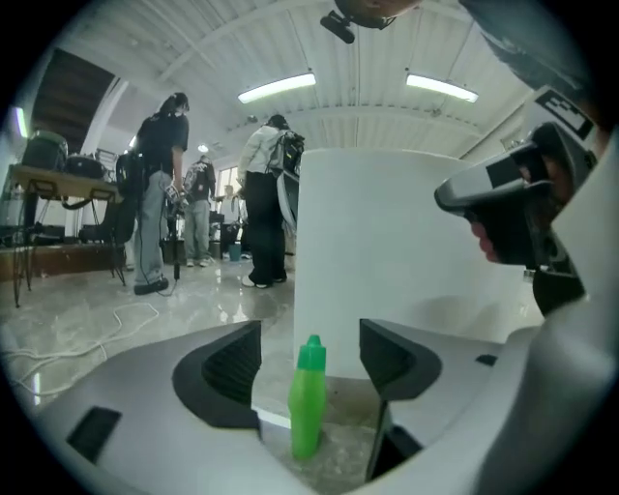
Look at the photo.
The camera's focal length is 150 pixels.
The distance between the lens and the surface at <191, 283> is 40 inches.
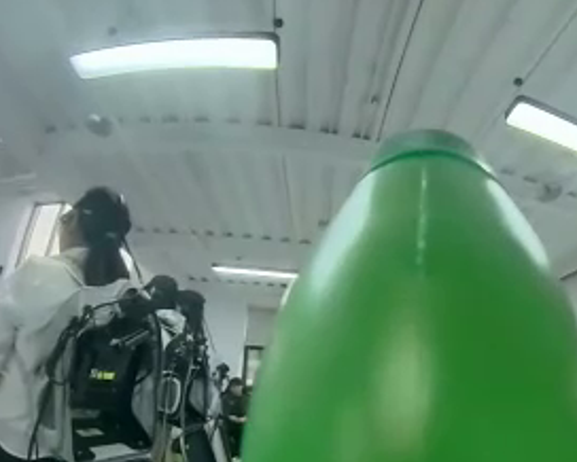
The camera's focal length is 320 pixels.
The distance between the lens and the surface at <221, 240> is 185 inches.
